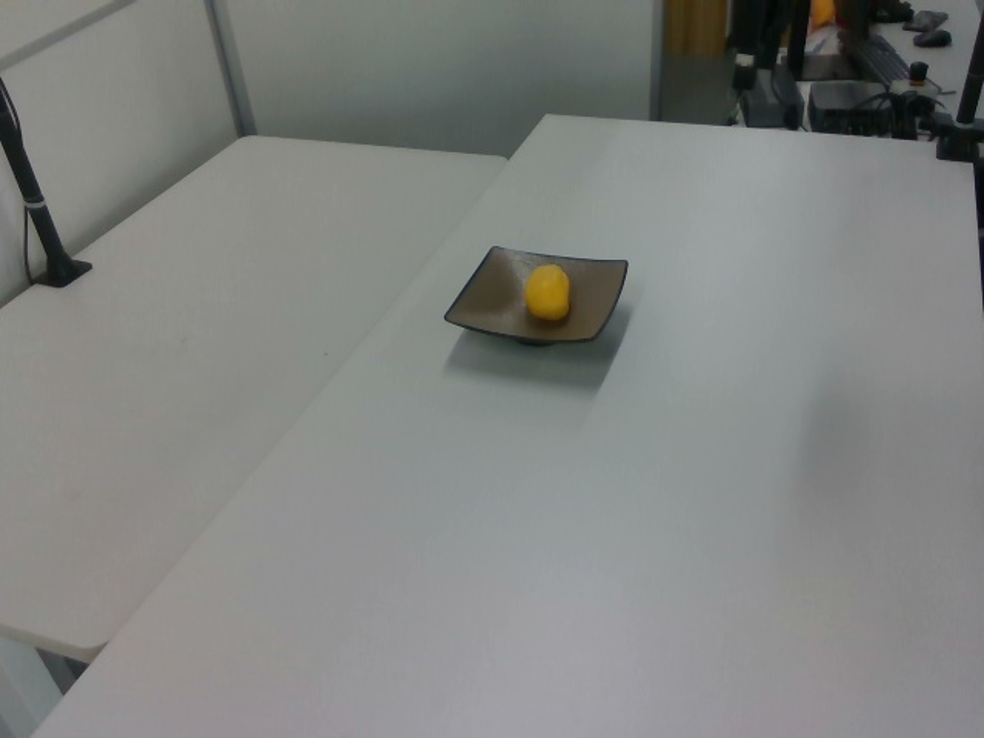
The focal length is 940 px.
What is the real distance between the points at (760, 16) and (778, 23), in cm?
12.2
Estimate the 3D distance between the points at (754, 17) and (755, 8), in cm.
0.8
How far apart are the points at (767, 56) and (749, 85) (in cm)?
9.3
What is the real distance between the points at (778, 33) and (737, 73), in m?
0.106
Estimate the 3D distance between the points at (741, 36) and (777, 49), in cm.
10.0
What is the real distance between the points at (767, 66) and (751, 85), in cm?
9.3
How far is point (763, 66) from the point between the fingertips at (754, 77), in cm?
4.3
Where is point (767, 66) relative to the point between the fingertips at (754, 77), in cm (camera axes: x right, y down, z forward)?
2.4, -2.1, 3.0
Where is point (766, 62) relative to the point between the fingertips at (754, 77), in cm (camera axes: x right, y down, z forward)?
2.2, -2.6, 2.8
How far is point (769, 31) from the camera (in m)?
0.948
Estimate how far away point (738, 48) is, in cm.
93.9
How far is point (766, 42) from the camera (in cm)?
103.3
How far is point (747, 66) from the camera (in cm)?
95.7
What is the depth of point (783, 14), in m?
0.995
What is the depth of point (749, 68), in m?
0.957
